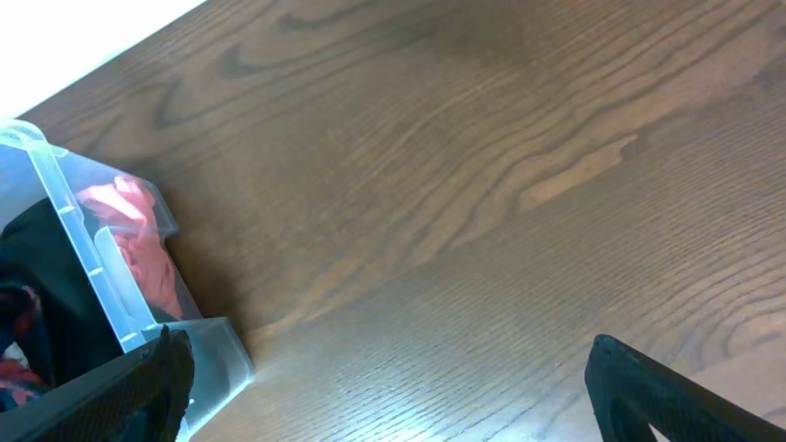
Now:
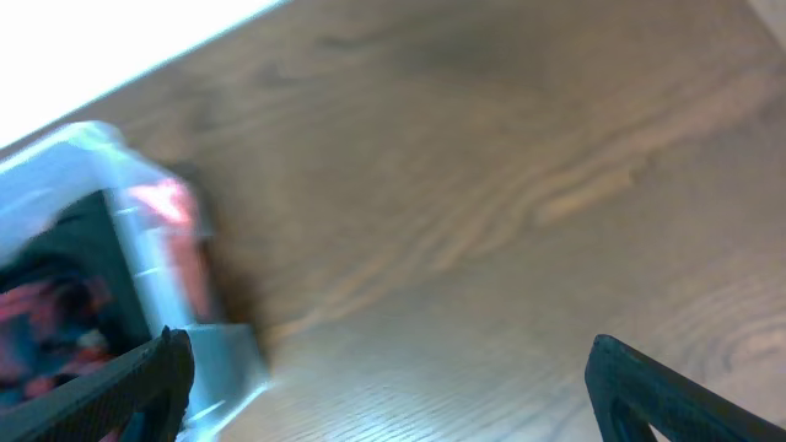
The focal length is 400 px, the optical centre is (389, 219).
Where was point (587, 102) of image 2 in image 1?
[573, 76]
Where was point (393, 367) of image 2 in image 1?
[377, 367]
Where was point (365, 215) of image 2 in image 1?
[340, 208]
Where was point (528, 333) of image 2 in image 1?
[516, 326]
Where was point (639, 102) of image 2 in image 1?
[628, 74]
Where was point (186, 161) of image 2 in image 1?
[149, 159]
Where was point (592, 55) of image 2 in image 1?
[577, 24]
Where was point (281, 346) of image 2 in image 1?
[263, 348]
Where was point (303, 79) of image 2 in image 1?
[269, 64]
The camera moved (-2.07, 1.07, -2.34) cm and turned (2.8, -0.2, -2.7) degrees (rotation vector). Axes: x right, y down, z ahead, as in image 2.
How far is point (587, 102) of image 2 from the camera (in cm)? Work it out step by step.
In image 1: (573, 76)
Lens distortion: small
Without the rotation = (573, 76) rotated by (-2.8, 0.2, 2.7) degrees = (578, 106)
Shift in x = 578 - 587 = -9 px, too small to triangulate
Depth ≈ 38.7 cm
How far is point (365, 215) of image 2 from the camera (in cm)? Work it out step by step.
In image 1: (340, 208)
Lens distortion: small
Without the rotation = (340, 208) rotated by (-2.8, 0.2, 2.7) degrees = (342, 225)
Shift in x = 342 - 365 = -23 px
Pixels from centre = 342 - 389 = -47 px
Depth = (focal length * move right - pixels from centre * move ahead) / shift = (400 * (-2.07) - (-47) * (-2.34)) / (-23) = (-828 - 109.98) / (-23) = -937.98 / (-23) = 40.8 cm
